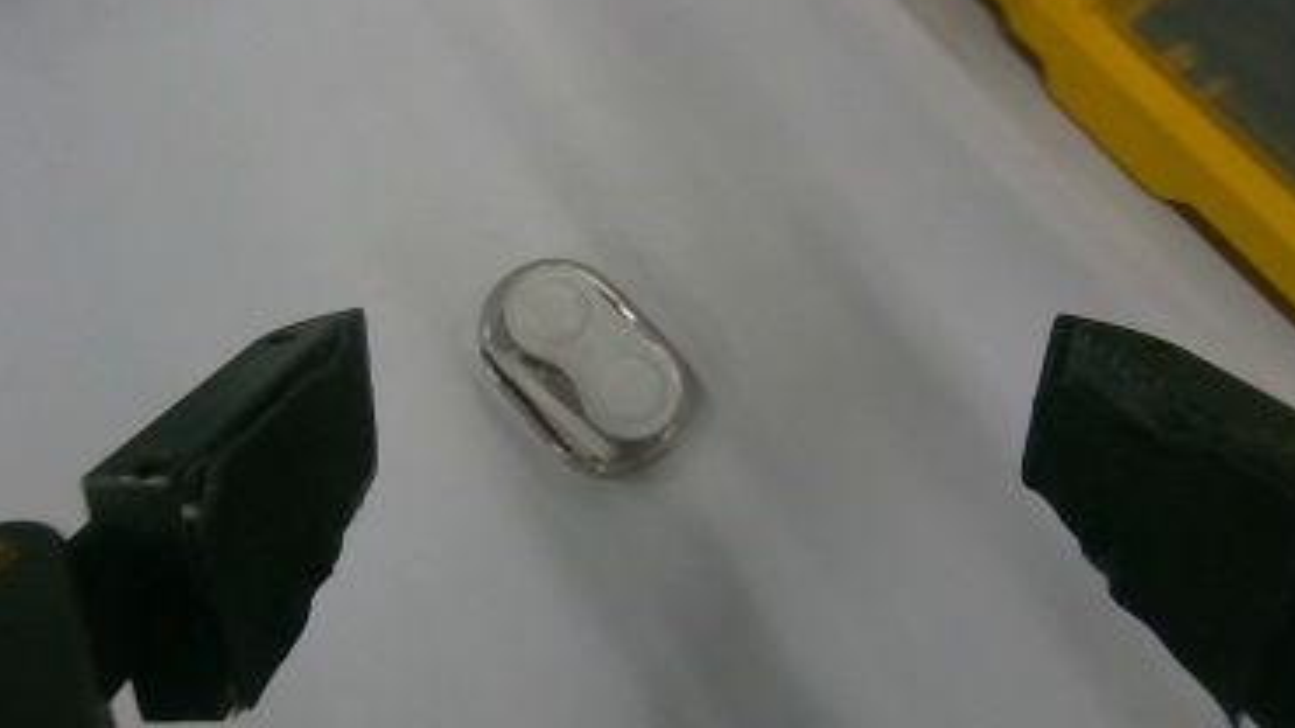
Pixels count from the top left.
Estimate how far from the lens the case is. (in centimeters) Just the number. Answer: 20.4
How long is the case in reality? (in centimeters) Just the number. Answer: 6.3
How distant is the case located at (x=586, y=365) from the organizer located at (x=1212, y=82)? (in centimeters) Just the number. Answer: 20.4
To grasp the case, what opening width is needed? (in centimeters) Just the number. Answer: 3.9
